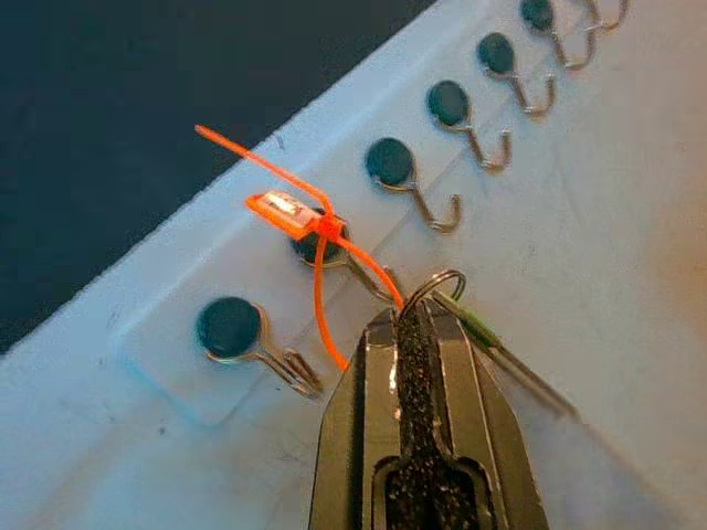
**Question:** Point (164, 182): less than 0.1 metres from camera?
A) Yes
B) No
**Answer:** B) No

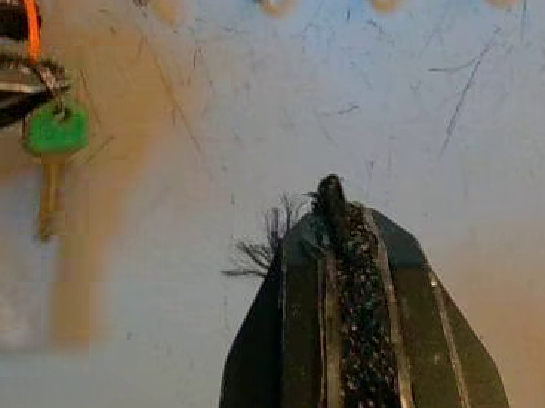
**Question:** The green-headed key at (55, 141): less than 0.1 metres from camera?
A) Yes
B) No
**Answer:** B) No

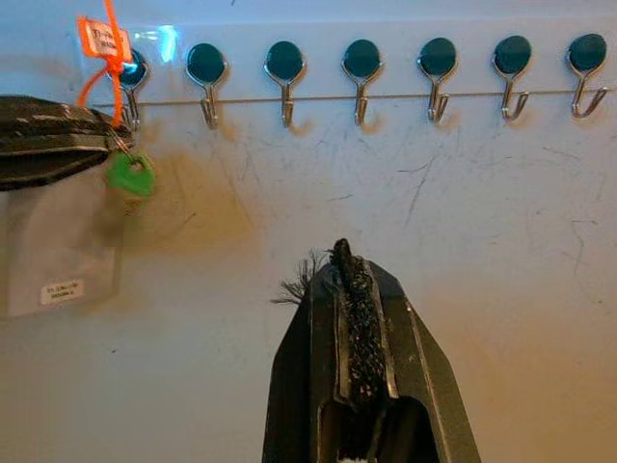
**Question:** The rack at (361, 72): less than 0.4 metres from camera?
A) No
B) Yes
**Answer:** B) Yes

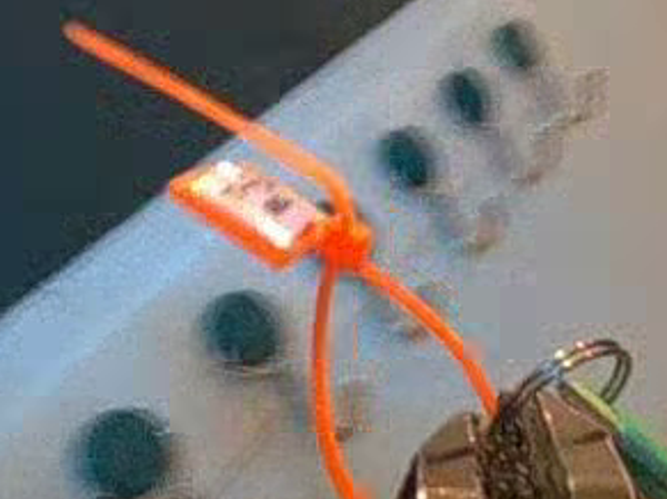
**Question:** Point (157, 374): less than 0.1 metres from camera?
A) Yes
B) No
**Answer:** B) No

